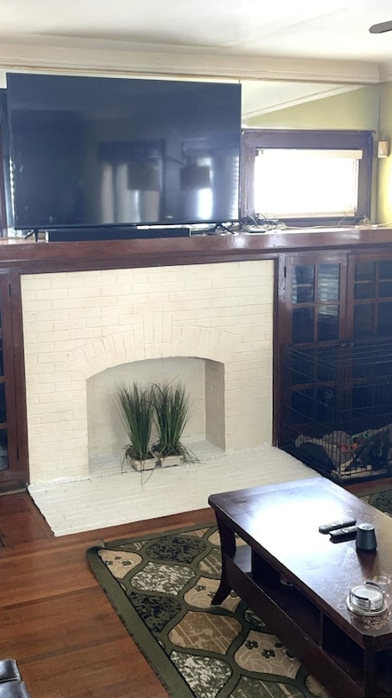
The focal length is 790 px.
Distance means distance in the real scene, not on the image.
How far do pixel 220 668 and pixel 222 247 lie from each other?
2588 mm

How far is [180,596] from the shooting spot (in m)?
3.31

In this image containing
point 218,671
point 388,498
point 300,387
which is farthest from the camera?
point 300,387

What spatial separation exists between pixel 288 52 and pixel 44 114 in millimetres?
1596

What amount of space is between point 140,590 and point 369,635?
52.2 inches

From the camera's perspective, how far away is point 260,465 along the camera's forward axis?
482 centimetres

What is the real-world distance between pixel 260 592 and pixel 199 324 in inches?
87.2

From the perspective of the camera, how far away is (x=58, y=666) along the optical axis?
9.34 ft

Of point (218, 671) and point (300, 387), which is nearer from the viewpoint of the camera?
point (218, 671)

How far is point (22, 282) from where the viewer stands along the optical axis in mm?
4320

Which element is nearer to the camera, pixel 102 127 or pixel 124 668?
pixel 124 668

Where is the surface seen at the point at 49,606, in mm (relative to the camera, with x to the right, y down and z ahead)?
(-607, 1065, 3251)

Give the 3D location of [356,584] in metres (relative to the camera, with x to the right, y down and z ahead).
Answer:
(0.52, 0.75, 2.55)

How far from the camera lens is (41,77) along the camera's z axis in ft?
13.9

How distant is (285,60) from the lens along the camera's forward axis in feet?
16.7

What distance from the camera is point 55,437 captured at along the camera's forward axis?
14.9 feet

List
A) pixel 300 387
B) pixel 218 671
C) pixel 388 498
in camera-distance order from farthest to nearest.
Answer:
pixel 300 387, pixel 388 498, pixel 218 671

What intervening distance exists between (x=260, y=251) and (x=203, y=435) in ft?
4.29

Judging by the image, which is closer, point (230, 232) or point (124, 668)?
point (124, 668)

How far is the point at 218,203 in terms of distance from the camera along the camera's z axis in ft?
15.9

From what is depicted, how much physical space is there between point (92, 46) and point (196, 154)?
33.6 inches

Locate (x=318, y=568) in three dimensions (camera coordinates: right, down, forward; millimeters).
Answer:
(409, 732, 2647)

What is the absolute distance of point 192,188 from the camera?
15.6 feet
